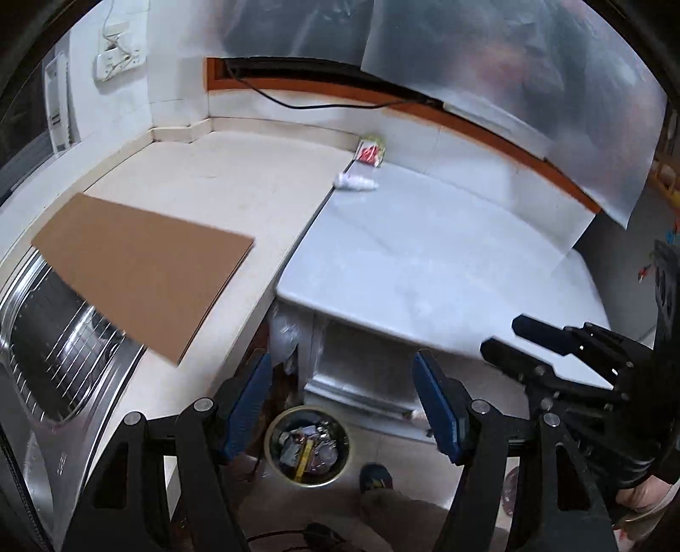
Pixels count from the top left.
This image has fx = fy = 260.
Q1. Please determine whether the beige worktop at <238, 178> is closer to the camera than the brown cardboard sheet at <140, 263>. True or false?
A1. false

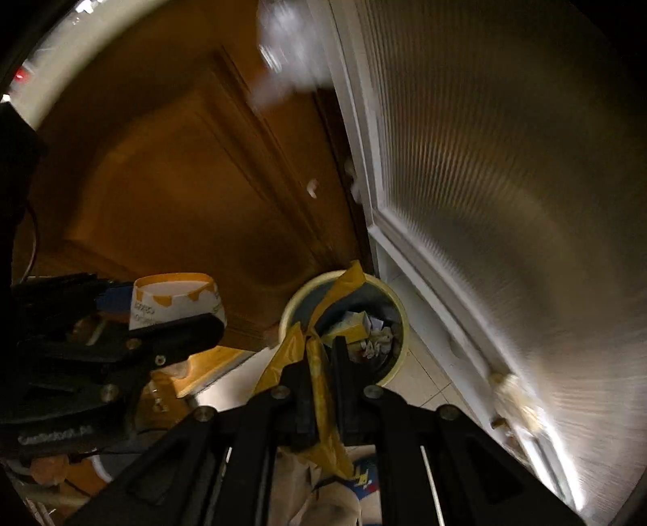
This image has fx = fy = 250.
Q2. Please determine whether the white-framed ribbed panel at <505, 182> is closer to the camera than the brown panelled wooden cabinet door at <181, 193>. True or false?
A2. true

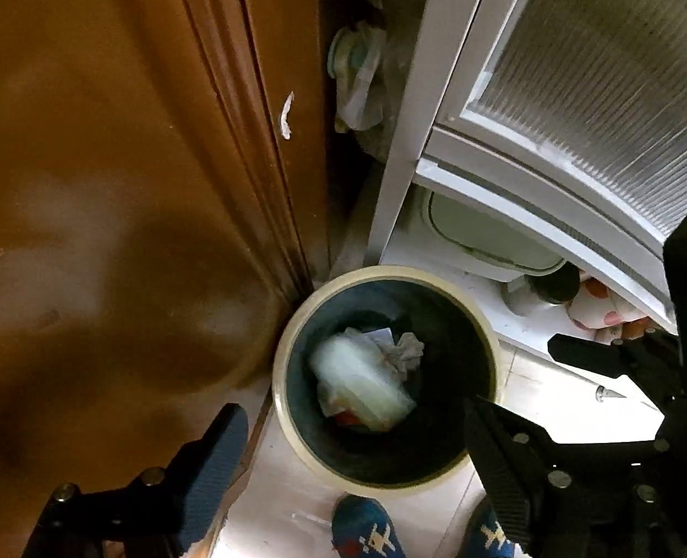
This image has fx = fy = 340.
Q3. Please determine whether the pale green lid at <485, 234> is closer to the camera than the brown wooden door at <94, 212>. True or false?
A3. false

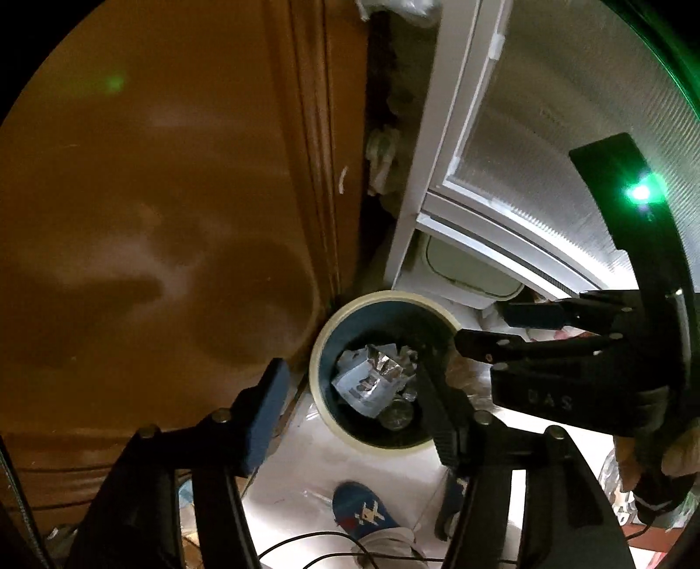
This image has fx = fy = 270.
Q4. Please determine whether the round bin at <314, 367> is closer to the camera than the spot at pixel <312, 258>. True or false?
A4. false

